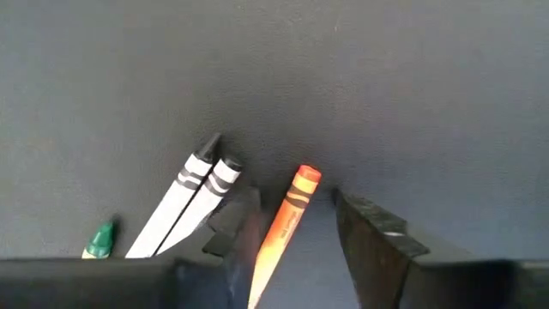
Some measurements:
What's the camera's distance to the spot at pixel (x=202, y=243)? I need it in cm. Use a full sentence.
The spot at pixel (x=202, y=243) has a depth from the camera of 6.5 cm.

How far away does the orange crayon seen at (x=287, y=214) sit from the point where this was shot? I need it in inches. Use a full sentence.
The orange crayon seen at (x=287, y=214) sits 4.1 in from the camera.

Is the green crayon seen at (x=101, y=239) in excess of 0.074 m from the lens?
Yes.

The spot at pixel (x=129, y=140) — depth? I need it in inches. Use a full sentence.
Relative to the camera, the spot at pixel (x=129, y=140) sits at a depth of 4.0 in.

